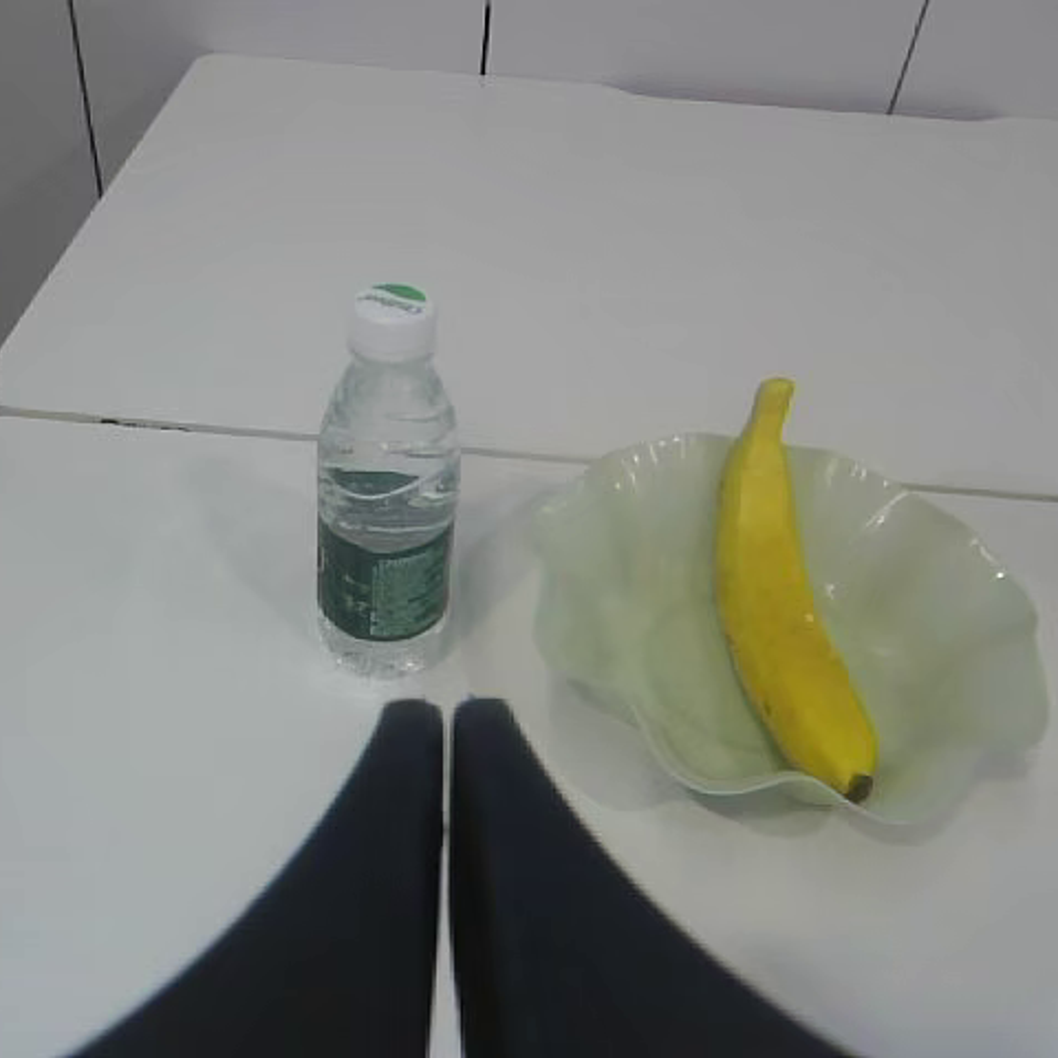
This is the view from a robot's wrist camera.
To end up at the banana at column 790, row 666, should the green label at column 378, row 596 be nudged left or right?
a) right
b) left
a
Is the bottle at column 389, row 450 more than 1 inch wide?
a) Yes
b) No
a
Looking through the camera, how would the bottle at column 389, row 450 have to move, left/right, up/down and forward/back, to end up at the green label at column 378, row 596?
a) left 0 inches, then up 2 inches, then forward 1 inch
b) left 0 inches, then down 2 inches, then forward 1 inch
b
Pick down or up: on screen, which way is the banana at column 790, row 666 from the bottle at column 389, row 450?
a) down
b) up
a
